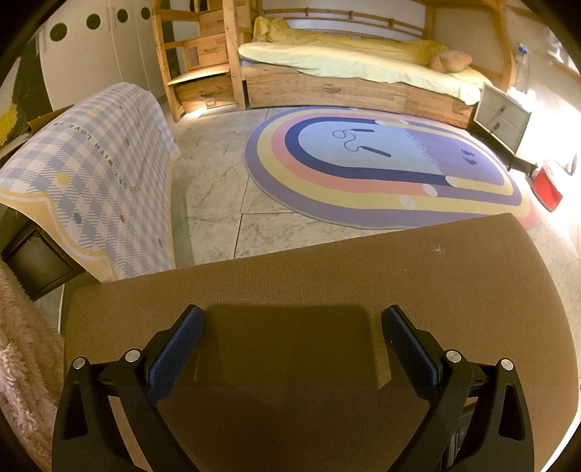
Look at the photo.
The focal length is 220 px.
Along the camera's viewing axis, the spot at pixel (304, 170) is 27.2 in out.
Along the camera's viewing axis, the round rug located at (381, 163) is 28.2 in out.
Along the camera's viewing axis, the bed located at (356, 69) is 34.6 in out.
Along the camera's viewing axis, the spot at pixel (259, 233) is 21.3 in out.
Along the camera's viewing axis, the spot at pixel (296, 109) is 41.5 in out.
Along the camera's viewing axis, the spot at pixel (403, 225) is 21.4 in out.
